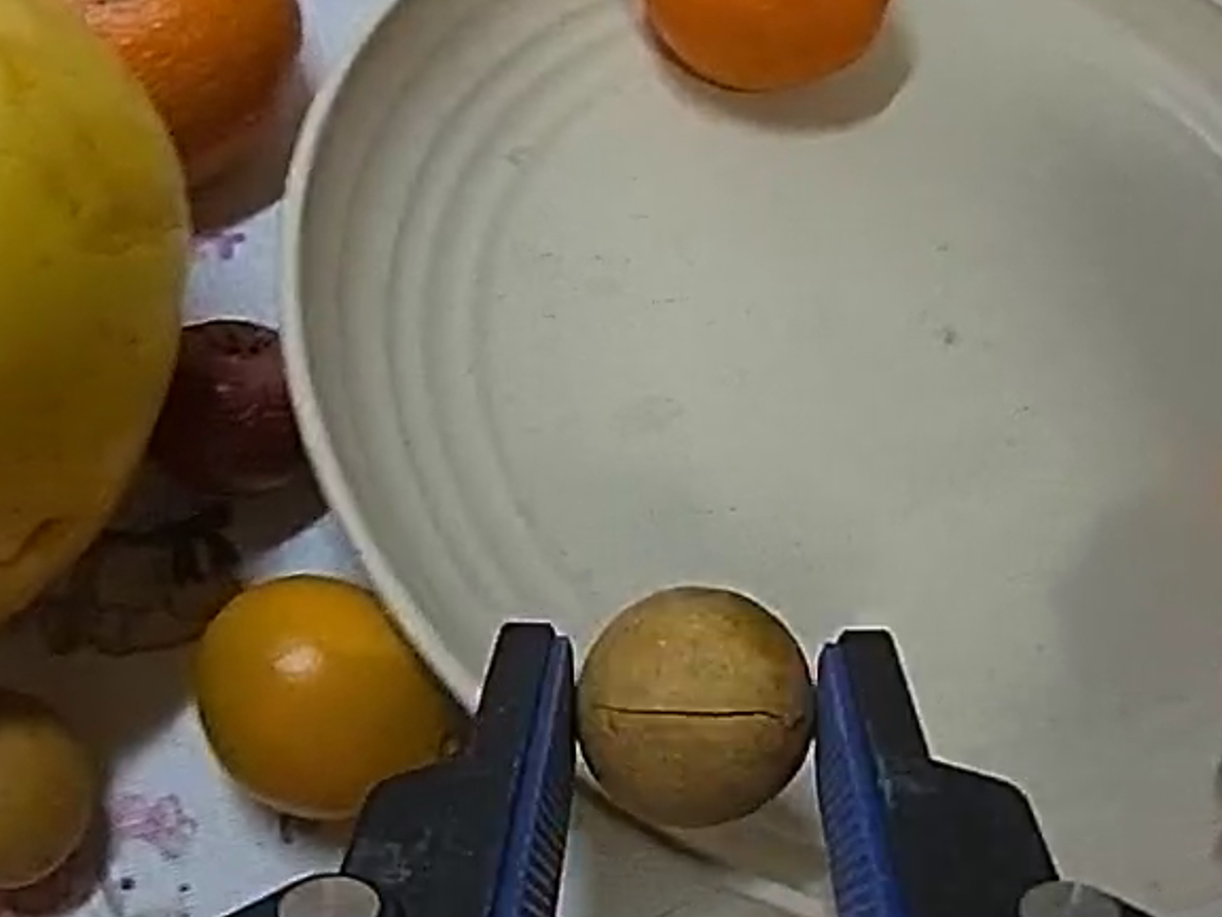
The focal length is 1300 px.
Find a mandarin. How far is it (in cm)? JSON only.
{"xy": [170, 7], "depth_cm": 17.1}
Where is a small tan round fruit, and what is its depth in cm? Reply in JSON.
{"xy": [691, 708], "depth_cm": 11.5}
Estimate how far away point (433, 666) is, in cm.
13.6
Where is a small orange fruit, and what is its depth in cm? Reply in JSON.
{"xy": [318, 691], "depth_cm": 13.4}
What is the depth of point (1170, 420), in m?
0.202
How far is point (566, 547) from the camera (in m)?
0.172
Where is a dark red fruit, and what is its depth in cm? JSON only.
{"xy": [234, 399], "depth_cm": 15.7}
